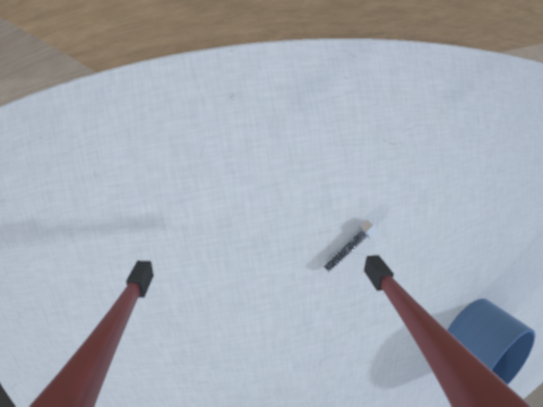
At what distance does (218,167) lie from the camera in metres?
0.194

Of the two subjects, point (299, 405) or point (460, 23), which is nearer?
point (299, 405)

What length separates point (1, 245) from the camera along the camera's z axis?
0.169m

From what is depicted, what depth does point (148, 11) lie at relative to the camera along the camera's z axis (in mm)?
444

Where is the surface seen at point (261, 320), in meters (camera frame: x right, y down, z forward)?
(-0.006, 0.091, 0.224)

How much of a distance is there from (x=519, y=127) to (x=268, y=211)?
28.9cm

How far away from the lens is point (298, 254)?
0.714 feet

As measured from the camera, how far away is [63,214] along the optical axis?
177 millimetres

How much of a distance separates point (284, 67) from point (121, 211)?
0.147m

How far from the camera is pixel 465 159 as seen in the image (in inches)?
9.24

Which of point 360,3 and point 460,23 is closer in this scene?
point 360,3

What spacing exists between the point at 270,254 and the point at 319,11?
61.8 centimetres

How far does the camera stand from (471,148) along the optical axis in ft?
0.768

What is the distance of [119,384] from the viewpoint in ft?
0.698

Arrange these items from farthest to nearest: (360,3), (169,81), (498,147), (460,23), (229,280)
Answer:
1. (460,23)
2. (360,3)
3. (498,147)
4. (229,280)
5. (169,81)

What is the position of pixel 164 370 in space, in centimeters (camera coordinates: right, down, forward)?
(-8.7, 14.1, 21.7)

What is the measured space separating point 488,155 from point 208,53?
0.861 feet
